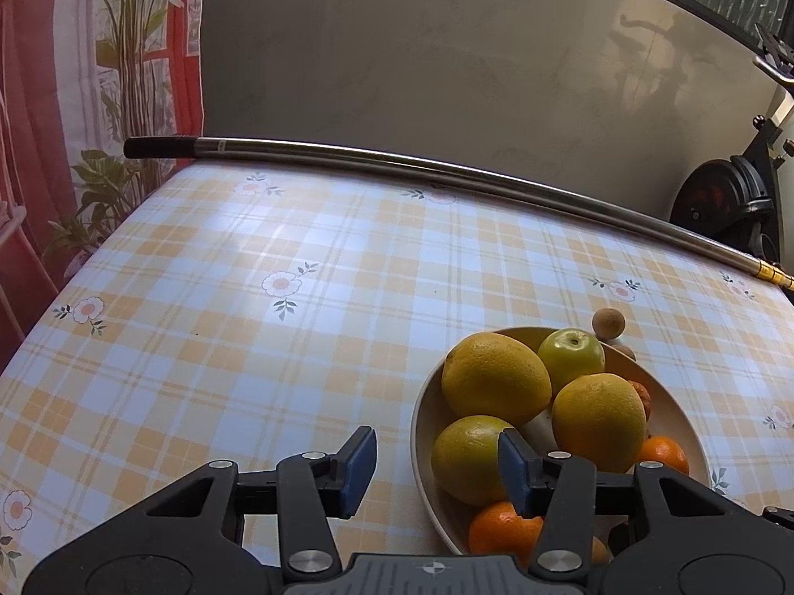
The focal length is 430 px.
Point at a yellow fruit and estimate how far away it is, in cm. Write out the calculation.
Position in the image: (491, 374)
Opposite edges: (443, 368), (551, 387)
Span in pixels = sqrt((551 - 443)^2 + (387 - 368)^2) = 110 px
True span: about 6.2 cm
Depth = focal length * true span / span in pixels = 430 * 6.2 / 110 = 24.2 cm
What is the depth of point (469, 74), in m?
1.204
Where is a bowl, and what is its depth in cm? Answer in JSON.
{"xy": [450, 517], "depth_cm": 19.8}
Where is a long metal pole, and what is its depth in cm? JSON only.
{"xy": [149, 147], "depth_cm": 43.6}
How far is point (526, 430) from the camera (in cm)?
25.5
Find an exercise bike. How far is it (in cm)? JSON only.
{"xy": [730, 200], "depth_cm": 105.8}
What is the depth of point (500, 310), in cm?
34.2
